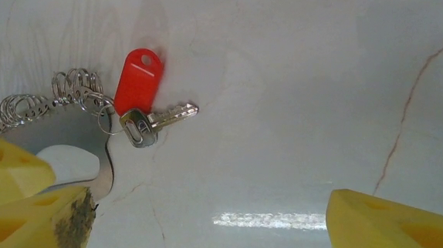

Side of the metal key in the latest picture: left.
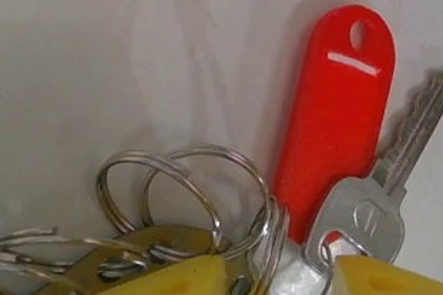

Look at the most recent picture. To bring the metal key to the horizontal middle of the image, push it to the left.
